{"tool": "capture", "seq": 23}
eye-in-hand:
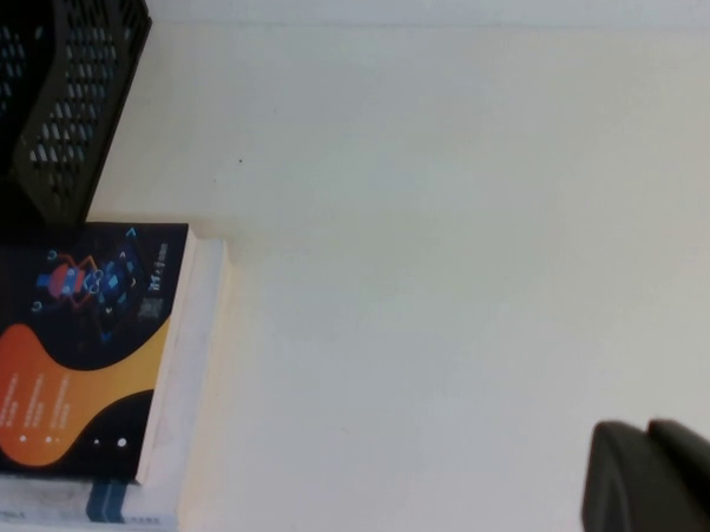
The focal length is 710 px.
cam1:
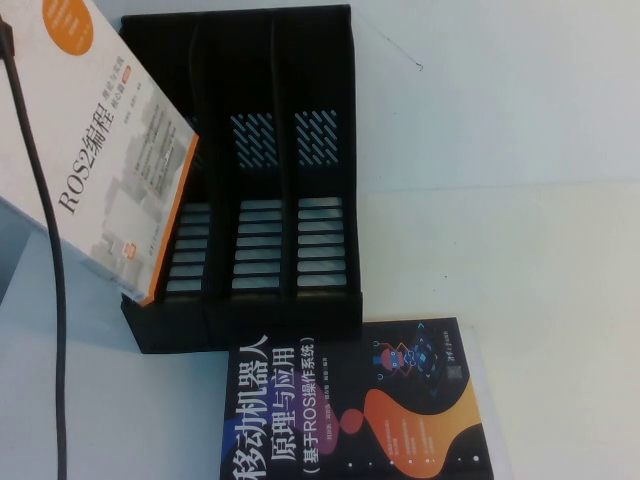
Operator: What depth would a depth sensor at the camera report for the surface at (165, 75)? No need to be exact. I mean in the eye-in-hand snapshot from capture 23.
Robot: 62 centimetres
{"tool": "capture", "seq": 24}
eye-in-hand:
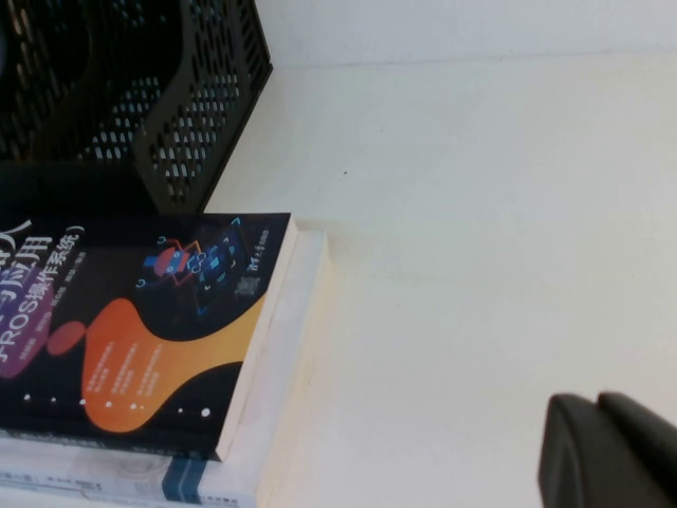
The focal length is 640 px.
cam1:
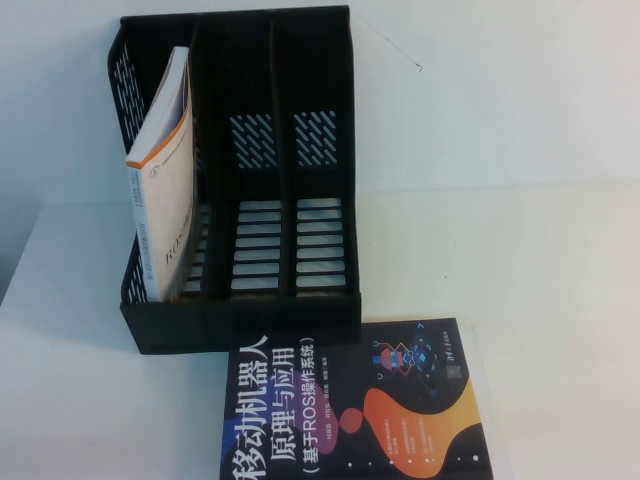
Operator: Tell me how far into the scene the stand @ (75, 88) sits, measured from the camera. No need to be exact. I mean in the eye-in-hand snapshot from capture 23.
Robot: 53 centimetres
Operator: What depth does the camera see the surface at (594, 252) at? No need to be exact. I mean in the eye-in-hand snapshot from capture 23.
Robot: 51 centimetres
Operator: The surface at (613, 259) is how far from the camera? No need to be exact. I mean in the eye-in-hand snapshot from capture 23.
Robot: 51 centimetres
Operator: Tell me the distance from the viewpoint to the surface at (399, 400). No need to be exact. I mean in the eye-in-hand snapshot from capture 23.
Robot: 46 centimetres
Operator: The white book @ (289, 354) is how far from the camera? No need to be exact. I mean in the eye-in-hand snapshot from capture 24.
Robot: 38 centimetres
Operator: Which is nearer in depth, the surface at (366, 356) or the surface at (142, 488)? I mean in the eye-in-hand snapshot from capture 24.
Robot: The surface at (142, 488)
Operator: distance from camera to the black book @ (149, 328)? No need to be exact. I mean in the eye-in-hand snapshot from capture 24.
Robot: 39 centimetres
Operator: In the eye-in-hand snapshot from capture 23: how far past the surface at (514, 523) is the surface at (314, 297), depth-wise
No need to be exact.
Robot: 9 centimetres
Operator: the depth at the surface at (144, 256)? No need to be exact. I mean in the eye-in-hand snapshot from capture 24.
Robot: 43 centimetres
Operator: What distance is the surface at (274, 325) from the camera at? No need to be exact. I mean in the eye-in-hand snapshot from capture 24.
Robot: 39 centimetres
